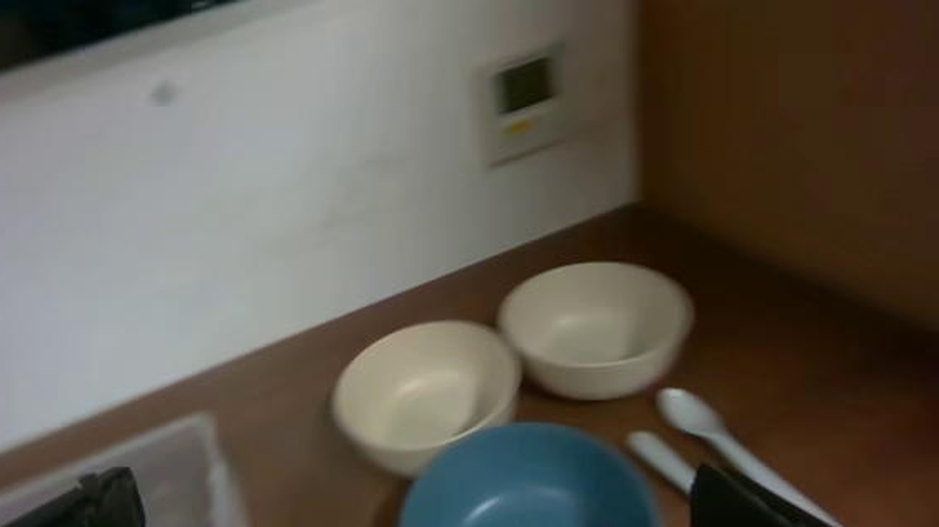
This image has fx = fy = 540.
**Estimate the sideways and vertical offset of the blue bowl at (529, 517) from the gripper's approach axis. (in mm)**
right by 99 mm, down by 258 mm

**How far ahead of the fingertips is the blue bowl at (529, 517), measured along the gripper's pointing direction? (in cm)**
23.9 cm

